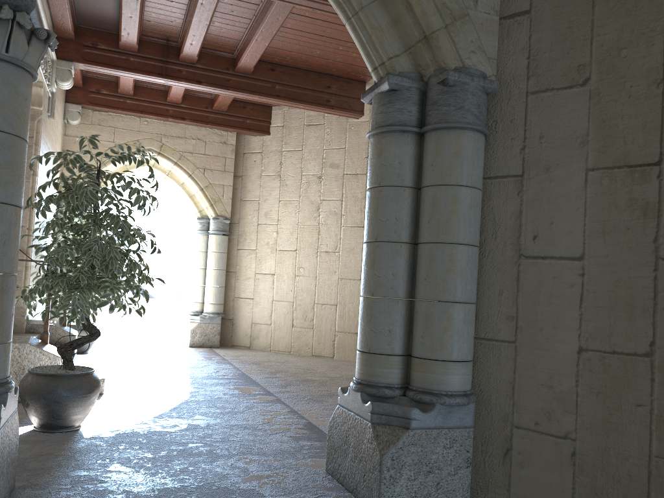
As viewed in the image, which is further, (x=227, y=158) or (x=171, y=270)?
(x=171, y=270)

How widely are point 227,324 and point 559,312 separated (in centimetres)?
625

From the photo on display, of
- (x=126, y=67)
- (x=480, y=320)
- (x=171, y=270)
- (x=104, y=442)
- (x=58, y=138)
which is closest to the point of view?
(x=480, y=320)

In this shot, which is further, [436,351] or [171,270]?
[171,270]

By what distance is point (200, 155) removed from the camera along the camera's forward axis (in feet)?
25.2

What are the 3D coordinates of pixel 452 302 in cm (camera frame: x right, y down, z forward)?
(48, 11, 230)

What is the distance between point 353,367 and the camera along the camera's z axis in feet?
21.6

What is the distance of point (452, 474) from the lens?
2259 millimetres

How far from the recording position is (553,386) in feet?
7.25

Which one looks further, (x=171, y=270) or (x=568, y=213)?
(x=171, y=270)

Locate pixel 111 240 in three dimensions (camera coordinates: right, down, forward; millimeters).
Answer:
(-1280, -207, 3341)

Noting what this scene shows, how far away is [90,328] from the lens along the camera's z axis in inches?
126

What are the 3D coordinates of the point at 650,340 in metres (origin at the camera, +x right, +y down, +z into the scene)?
(1.11, 0.23, 2.00)

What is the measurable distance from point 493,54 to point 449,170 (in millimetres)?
543

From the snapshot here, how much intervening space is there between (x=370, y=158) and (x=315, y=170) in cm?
518

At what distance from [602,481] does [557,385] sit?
1.19 ft

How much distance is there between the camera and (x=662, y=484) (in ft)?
6.40

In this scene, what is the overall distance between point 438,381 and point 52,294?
213 cm

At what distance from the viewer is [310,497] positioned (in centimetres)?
232

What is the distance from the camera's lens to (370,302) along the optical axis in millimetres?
2396

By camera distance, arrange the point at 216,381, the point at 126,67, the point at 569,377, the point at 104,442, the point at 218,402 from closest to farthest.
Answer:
the point at 569,377 → the point at 104,442 → the point at 218,402 → the point at 216,381 → the point at 126,67

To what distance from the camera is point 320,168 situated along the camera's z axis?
297 inches

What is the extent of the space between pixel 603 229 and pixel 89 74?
6.73m
